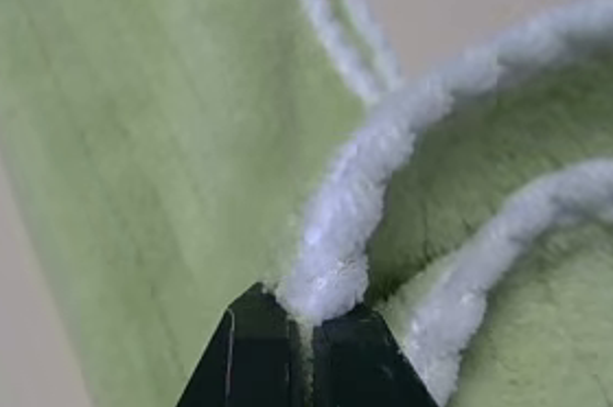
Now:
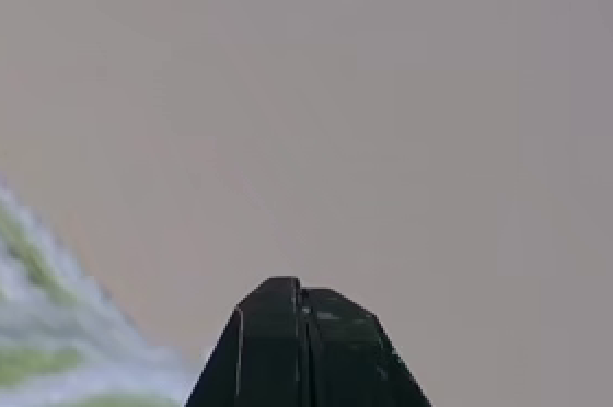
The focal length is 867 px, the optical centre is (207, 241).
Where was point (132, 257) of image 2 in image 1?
[416, 14]
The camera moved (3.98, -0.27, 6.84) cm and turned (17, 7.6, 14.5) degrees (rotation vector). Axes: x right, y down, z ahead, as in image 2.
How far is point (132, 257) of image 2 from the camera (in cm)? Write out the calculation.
Same point in image 1: (416, 14)
Lens distortion: small
Without the rotation = (416, 14) rotated by (-17, -7.6, -14.5) degrees = (264, 248)
Disparity in x = 264 - 132 = 132 px
Pixels from centre = 264 - 207 = 57 px
Depth = (focal length × move right - pixels from centre × move ahead) / disparity = (867 × 3.98 - 57 × 6.84) / 132 = (3450.66 - 389.88) / 132 = 3060.78 / 132 = 23.2 cm
